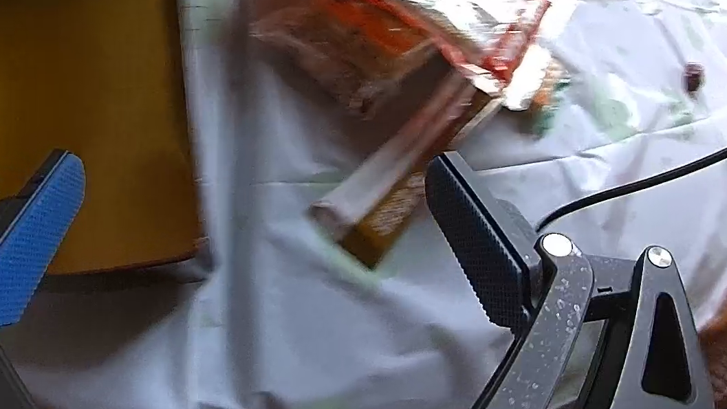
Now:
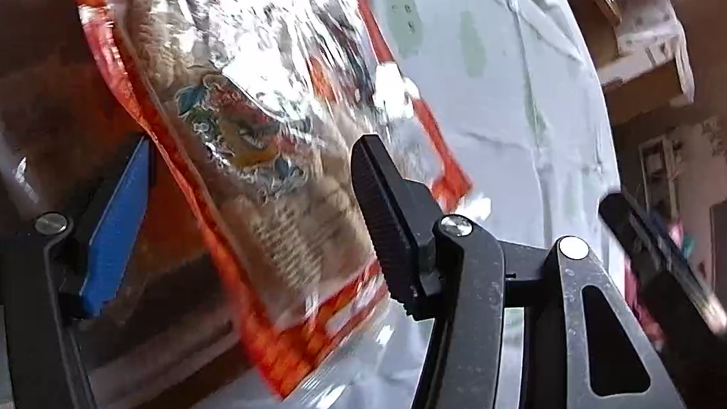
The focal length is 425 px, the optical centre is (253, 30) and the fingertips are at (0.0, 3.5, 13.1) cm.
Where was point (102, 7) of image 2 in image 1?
out of view
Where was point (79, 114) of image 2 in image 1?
[326, 12]
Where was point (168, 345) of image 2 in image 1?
[421, 115]
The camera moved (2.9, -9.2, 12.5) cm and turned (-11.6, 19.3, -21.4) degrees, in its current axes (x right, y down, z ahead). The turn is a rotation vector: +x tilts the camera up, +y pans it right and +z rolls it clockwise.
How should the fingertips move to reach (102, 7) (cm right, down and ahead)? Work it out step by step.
In image 1: out of view, so can't triangulate
Depth ≈ 13.7 cm
Right of the camera ≈ -5.1 cm
Down from the camera ≈ -0.8 cm
From the fingertips = (right, down, depth) − fingertips = (-5.1, -0.8, 13.7) − (0.0, 3.5, 13.1) = (-5.1, -4.3, 0.6) cm
Between the fingers? no
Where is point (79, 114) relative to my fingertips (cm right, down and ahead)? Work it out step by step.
In image 1: (326, 12)
Lens distortion: small
Corrected for the turn = (326, 12) rotated by (11.6, -19.3, 21.4) degrees = (202, -73)
Disparity in y = -73 − 114 = -187 px
Pixels from centre = -73 − 30 = -103 px
Depth = (focal length × move down − pixels from centre × move ahead) / disparity = (425 × (-9.2) − (-103) × 12.5) / (-187) = (-3910 − (-1287.5)) / (-187) = -2622.5 / (-187) = 14.0 cm
Right of the camera ≈ -6.2 cm
Down from the camera ≈ 3.0 cm
From the fingertips = (right, down, depth) − fingertips = (-6.2, 3.0, 14.0) − (0.0, 3.5, 13.1) = (-6.2, -0.5, 0.9) cm
Between the fingers? no
